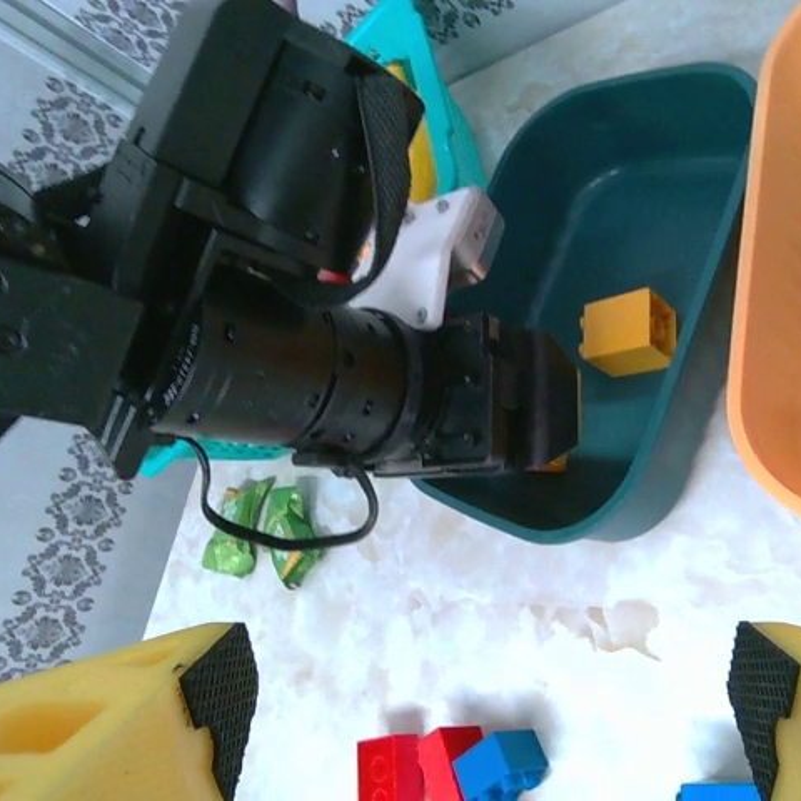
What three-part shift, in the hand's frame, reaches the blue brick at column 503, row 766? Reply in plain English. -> Looks like 0.6 cm to the right, 20.8 cm down and 13.1 cm forward.
